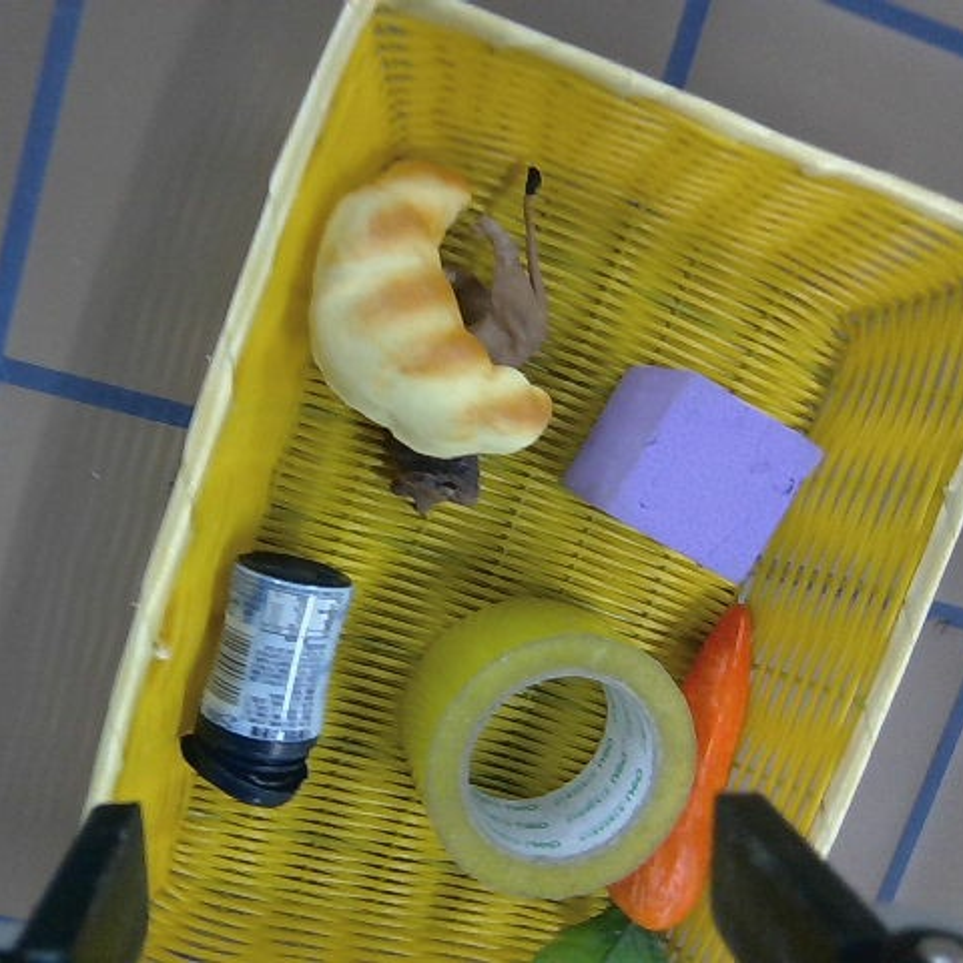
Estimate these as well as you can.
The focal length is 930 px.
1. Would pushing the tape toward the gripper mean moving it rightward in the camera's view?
No.
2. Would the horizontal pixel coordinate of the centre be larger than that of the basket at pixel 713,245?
No.
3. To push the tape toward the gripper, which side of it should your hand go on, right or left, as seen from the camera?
Right.
